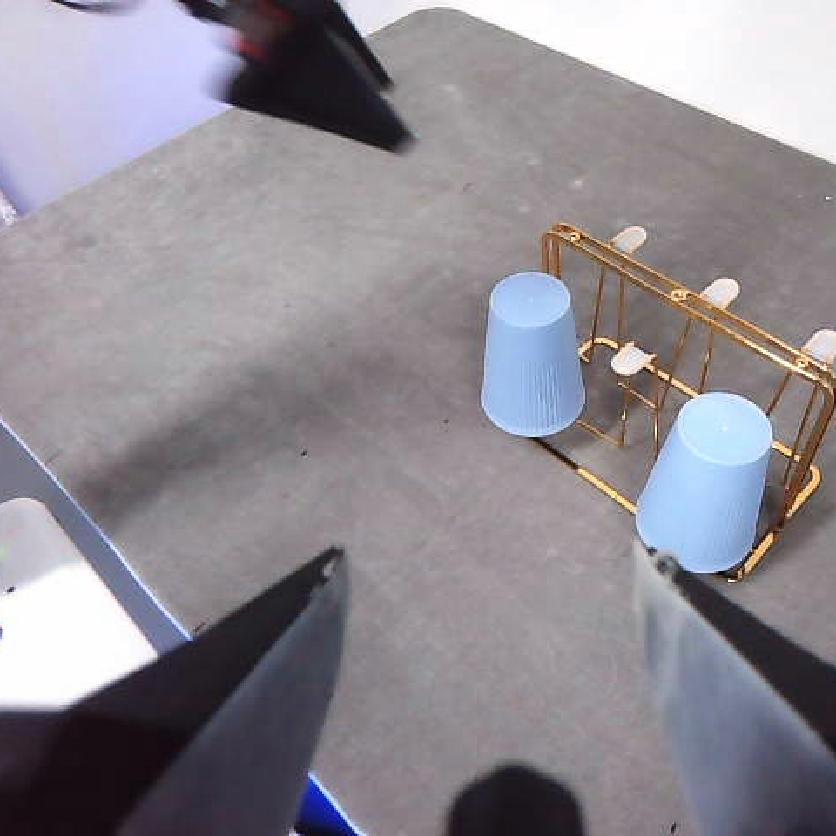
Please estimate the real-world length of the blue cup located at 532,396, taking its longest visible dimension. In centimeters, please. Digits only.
12.2
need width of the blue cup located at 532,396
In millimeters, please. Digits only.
66
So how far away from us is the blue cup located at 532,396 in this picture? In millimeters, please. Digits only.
564
